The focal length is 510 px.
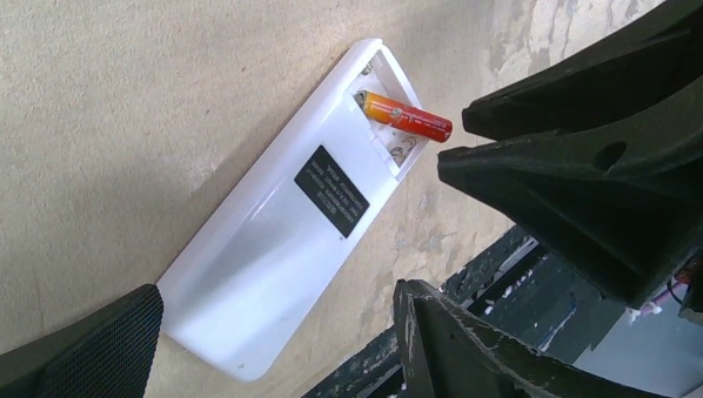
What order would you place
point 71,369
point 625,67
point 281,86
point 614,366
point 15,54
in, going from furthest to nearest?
1. point 614,366
2. point 281,86
3. point 625,67
4. point 15,54
5. point 71,369

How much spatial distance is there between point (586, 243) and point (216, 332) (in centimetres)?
12.4

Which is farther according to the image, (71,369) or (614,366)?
(614,366)

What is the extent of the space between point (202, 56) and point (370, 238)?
11.1 cm

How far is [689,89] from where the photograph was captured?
0.112 meters

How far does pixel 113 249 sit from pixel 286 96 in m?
0.081

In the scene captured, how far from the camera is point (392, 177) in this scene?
0.207 meters

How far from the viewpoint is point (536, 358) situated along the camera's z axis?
92 mm

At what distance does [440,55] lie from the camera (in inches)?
9.46

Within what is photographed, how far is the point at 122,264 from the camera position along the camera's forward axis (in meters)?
0.155

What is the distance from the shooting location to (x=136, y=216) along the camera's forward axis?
155 millimetres

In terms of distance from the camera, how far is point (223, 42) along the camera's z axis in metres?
0.165

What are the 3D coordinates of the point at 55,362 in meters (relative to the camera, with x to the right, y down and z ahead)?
(-0.050, 0.028, 0.081)

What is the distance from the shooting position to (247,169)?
7.09 inches

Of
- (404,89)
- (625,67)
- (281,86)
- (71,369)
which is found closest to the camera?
(71,369)

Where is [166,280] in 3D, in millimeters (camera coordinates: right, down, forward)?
(-59, 26, 156)

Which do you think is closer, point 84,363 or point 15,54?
point 84,363

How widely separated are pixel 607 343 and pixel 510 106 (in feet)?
1.151

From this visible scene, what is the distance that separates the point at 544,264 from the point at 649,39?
23.0 cm

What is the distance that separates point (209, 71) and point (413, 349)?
10.7cm

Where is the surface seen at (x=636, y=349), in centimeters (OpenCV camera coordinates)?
(28.0, 14.9, 51.6)

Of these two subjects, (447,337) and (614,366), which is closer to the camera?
(447,337)

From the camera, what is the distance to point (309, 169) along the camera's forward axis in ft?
0.580
